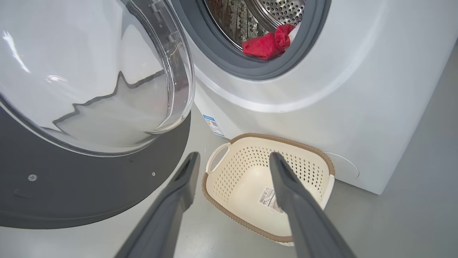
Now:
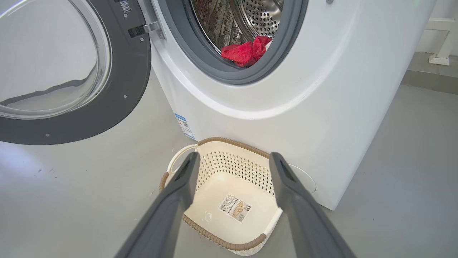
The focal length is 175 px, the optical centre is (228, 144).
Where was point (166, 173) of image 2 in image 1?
[206, 174]
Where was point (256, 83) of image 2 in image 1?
[284, 75]
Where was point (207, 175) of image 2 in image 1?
[242, 171]
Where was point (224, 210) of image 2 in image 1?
[264, 203]
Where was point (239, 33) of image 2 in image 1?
[256, 22]
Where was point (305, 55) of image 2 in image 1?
[336, 40]
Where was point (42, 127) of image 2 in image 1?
hidden
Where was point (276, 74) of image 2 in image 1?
[305, 63]
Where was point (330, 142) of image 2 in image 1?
[372, 126]
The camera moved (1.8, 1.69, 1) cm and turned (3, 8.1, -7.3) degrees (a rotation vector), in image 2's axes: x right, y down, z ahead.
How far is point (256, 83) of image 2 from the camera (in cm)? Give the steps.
Same point in image 1: (284, 75)
Lens distortion: small
With the camera's turn undone = (284, 75) rotated by (-3, -8.1, 7.3) degrees = (264, 93)
Parallax in y = 93 - 83 = 10 px
Pixels from centre = 93 - 144 = -51 px
Depth = (focal length × move down - pixels from centre × move ahead) / parallax = (175 × 1.69 - (-51) × 1) / 10 = (295.75 - (-51)) / 10 = 346.75 / 10 = 34.7 cm
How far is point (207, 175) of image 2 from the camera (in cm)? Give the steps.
Same point in image 1: (242, 171)
Lens distortion: small
With the camera's turn undone = (242, 171) rotated by (-3, -8.1, 7.3) degrees = (213, 180)
Parallax in x = 213 - 207 = 6 px, too small to triangulate
Depth by eye ≈ 55.9 cm
